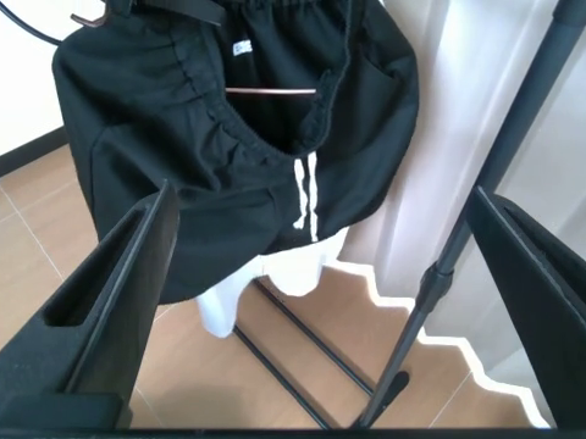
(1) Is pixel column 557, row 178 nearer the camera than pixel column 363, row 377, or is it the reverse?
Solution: pixel column 557, row 178
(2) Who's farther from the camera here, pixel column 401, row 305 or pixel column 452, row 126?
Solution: pixel column 401, row 305
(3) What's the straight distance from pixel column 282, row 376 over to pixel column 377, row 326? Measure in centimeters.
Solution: 33.9
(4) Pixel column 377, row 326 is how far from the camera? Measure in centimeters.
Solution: 124.8
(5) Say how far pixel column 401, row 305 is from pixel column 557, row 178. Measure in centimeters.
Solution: 71.0
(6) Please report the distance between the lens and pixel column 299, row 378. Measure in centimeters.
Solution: 116.4
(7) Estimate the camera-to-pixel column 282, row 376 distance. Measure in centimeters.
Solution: 116.0
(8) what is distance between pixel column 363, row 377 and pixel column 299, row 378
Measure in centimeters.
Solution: 18.8
